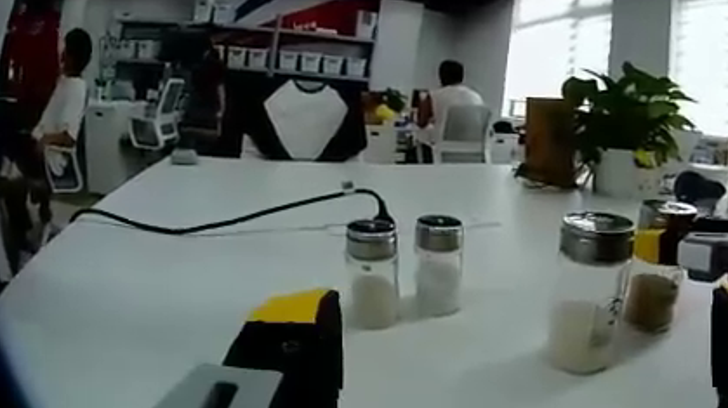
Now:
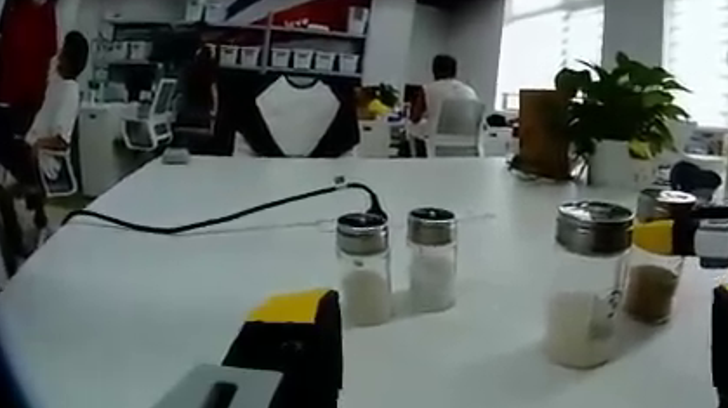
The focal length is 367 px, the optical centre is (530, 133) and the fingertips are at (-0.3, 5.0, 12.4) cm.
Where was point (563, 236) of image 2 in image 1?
[567, 246]
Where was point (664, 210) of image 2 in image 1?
[664, 221]
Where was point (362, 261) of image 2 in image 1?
[370, 266]
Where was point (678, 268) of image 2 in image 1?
[676, 278]
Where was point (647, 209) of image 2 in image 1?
[648, 220]
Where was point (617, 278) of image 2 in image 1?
[618, 287]
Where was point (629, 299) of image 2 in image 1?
[630, 308]
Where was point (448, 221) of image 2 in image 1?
[455, 228]
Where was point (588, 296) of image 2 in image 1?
[590, 304]
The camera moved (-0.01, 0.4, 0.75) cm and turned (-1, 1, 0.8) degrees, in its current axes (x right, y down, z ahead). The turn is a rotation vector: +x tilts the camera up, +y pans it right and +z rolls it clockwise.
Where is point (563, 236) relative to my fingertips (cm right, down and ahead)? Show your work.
In image 1: (567, 246)
Lens distortion: small
With the camera's turn undone = (567, 246) rotated by (1, -1, -0.8) degrees = (562, 238)
Parallax in y = 238 − 236 = 2 px, too small to triangulate
Estimated depth ≈ 23.3 cm
Right of the camera ≈ 2.2 cm
Down from the camera ≈ 6.8 cm
From the fingertips = (right, down, depth) − fingertips = (2.2, 6.8, 23.3) − (-0.3, 5.0, 12.4) = (2.5, 1.8, 10.9) cm
Between the fingers? no
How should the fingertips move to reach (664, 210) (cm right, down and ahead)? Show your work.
In image 1: (664, 221)
Lens distortion: small
With the camera's turn undone = (664, 221) rotated by (1, -1, -0.8) degrees = (657, 212)
Parallax in x = 657 − 664 = -7 px, too small to triangulate
Estimated depth ≈ 29.0 cm
Right of the camera ≈ 11.3 cm
Down from the camera ≈ 6.6 cm
From the fingertips = (right, down, depth) − fingertips = (11.3, 6.6, 29.0) − (-0.3, 5.0, 12.4) = (11.6, 1.6, 16.6) cm
Between the fingers? no
